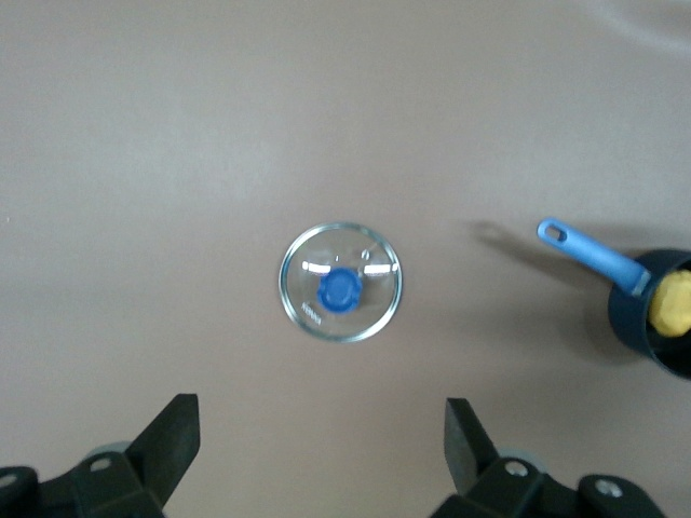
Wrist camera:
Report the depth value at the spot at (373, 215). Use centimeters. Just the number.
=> 58.7
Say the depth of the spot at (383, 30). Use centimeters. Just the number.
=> 55.2
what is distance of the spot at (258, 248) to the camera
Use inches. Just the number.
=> 23.3
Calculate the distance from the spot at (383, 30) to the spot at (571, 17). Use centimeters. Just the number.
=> 25.1
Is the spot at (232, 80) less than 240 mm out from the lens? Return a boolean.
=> false
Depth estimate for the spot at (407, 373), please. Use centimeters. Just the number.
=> 61.9
